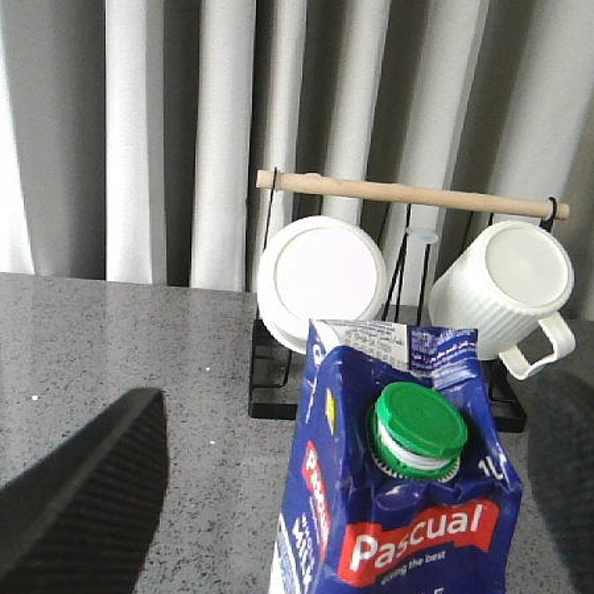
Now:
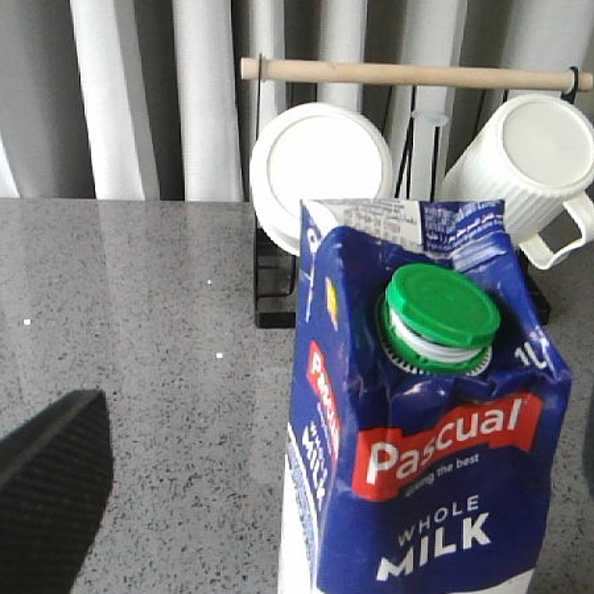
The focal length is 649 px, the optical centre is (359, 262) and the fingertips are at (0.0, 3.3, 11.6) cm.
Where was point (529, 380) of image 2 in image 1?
[489, 489]
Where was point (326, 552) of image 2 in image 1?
out of view
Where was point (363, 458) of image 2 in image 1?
[349, 548]
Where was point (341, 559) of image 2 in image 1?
out of view
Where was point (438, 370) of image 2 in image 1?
[414, 476]
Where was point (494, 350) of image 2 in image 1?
[462, 461]
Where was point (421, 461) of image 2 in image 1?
[396, 554]
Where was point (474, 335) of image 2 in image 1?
[445, 448]
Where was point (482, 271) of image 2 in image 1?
[456, 390]
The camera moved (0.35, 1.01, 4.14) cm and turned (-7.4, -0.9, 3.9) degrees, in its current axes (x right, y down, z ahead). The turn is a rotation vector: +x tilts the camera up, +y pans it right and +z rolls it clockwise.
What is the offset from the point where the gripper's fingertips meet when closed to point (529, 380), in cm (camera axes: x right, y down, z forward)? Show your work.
In image 1: (489, 489)
Lens distortion: small
With the camera's turn undone = (489, 489) rotated by (7.4, 0.9, -3.9) degrees = (507, 390)
Disparity in x = 507 − 529 = -22 px
Pixels from centre = 507 − 359 = 148 px
Depth = (focal length × move right − pixels from centre × move ahead) / disparity = (649 × 0.35 − 148 × 4.14) / (-22) = (227.15 − 612.72) / (-22) = -385.57 / (-22) = 17.5 cm
Right of the camera = (x − centre x) × depth / focal length = (529 − 359) × 17.5 / 649 = 4.6 cm
Down from the camera = (y − centre y) × depth / focal length = (380 − 262) × 17.5 / 649 = 3.2 cm
From the fingertips = (right, down, depth) − fingertips = (4.6, 3.2, 17.5) − (0.0, 3.3, 11.6) = (4.6, -0.1, 5.9) cm
If I closed now, would that point be between the fingertips? no
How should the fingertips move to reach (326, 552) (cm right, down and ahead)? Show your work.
In image 1: out of view, so can't triangulate
Estimated depth ≈ 17.9 cm
Right of the camera = (x − centre x) × depth / focal length = (326 − 359) × 17.9 / 649 = -0.9 cm
Down from the camera = (y − centre y) × depth / focal length = (552 − 262) × 17.9 / 649 = 8.0 cm
From the fingertips = (right, down, depth) − fingertips = (-0.9, 8.0, 17.9) − (0.0, 3.3, 11.6) = (-0.9, 4.7, 6.3) cm
If I closed now, would that point be between the fingertips? no
